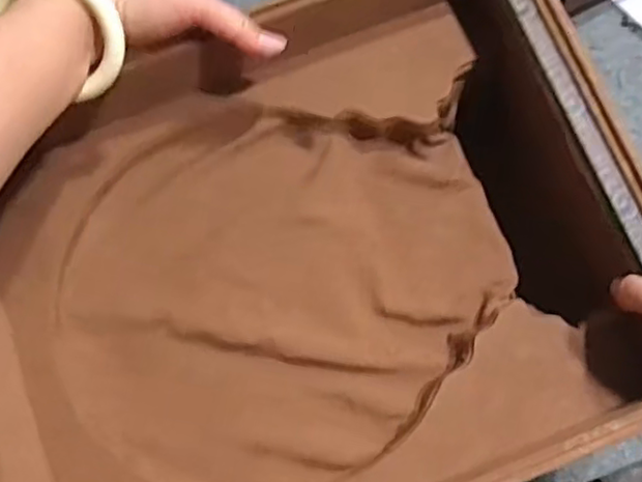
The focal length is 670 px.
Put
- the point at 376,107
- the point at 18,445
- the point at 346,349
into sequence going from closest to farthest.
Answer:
1. the point at 18,445
2. the point at 346,349
3. the point at 376,107

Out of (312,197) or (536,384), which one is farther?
(312,197)

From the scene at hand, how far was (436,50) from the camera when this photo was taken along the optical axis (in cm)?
51.4

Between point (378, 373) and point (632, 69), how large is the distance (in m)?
0.474

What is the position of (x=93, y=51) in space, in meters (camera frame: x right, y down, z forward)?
(-0.137, -0.115, 0.427)

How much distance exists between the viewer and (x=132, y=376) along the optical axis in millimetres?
459

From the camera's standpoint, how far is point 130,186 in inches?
19.73

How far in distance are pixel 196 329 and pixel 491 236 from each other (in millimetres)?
222

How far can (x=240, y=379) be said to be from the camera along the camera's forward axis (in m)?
0.469

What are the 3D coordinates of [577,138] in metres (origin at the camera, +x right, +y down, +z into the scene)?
(0.164, -0.064, 0.421)

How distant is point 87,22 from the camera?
16.32 inches

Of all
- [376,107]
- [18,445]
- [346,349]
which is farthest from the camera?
[376,107]

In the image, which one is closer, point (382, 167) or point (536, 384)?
point (536, 384)

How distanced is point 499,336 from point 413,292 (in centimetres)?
7.1

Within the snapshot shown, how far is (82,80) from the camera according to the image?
1.387 feet

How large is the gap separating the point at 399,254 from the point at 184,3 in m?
0.218

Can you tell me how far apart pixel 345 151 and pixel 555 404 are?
0.234 meters

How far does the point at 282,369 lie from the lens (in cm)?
47.1

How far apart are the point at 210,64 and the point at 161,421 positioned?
0.251 meters

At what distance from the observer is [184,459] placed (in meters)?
0.450

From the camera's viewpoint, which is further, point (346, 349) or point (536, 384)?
point (346, 349)

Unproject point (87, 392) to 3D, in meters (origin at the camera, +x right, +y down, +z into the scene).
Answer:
(-0.152, 0.101, 0.451)

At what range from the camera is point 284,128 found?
1.677 feet
